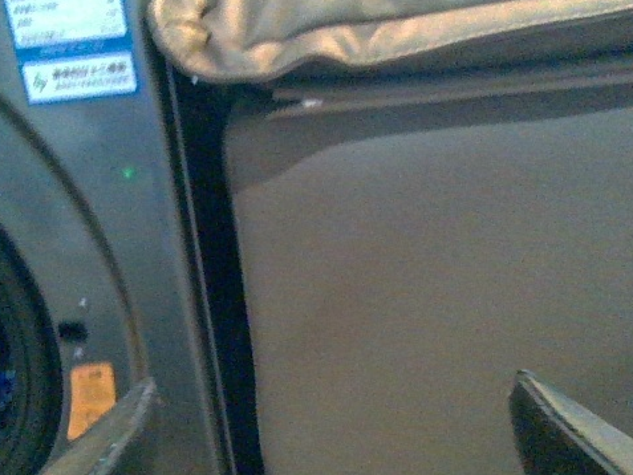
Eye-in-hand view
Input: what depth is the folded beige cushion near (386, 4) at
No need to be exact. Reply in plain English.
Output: 30 cm or so.
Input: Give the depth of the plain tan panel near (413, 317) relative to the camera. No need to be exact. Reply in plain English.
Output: Estimated at 37 cm.
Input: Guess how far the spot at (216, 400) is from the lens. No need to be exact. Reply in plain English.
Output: Maybe 39 cm.
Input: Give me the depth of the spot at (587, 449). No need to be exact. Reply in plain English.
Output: It's roughly 8 cm from the lens.
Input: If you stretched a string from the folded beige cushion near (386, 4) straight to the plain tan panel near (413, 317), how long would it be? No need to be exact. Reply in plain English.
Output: My estimate is 20 cm.
